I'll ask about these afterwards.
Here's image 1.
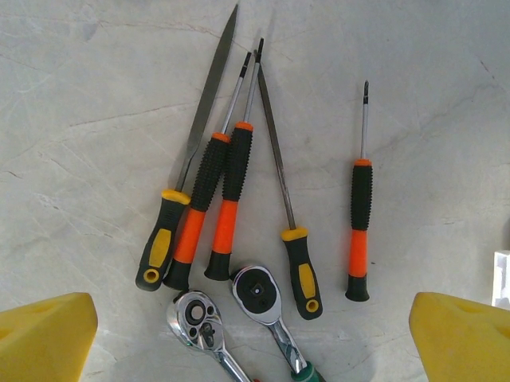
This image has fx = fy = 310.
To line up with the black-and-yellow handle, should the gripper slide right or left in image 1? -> Left.
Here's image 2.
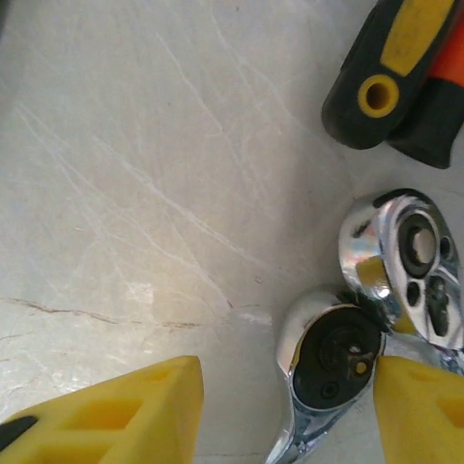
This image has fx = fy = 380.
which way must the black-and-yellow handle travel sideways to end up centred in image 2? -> Left.
